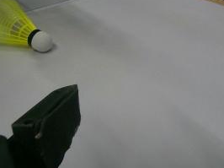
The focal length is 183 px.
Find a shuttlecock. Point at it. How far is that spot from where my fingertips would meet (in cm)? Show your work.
Where the fingertips would meet: pixel (152, 98), depth: about 11.2 cm
Shuttlecock: pixel (10, 23), depth: about 23.4 cm
Forward = object depth - fingertip depth = 23.4 - 11.2 = 12.2 cm
Right of the fingertips: about -17.3 cm
Down from the fingertips: about -8.8 cm
Total distance = sqrt(forward^2 + right^2 + down^2) = sqrt(12.2^2 + (-17.3)^2 + (-8.8)^2) = 22.9 cm
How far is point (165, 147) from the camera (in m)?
0.159
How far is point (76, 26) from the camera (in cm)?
30.5
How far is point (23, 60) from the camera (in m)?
0.239
